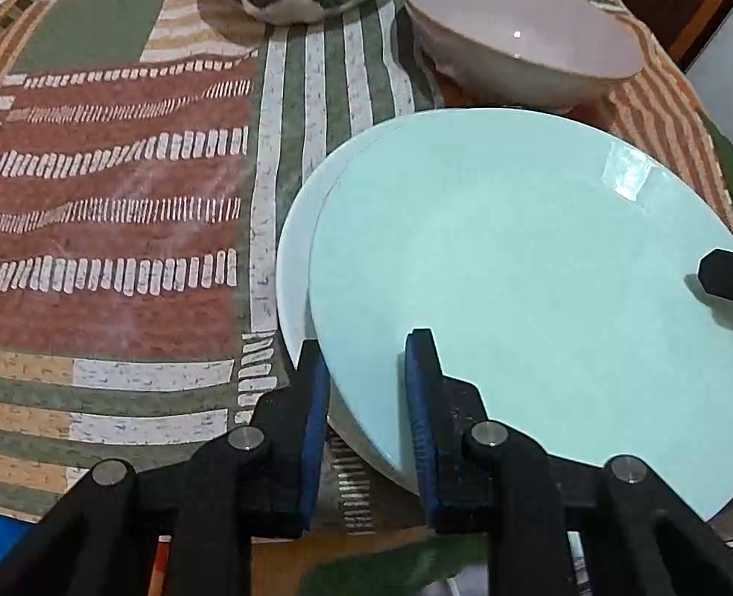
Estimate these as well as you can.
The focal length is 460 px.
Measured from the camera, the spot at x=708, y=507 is 0.093 metres away.
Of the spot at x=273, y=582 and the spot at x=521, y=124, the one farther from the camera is the spot at x=521, y=124.
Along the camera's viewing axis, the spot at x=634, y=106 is 0.269 metres out.
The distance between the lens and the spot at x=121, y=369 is 0.173 metres.
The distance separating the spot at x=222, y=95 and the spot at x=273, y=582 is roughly 0.235 metres.
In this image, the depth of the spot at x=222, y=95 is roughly 0.226 metres.
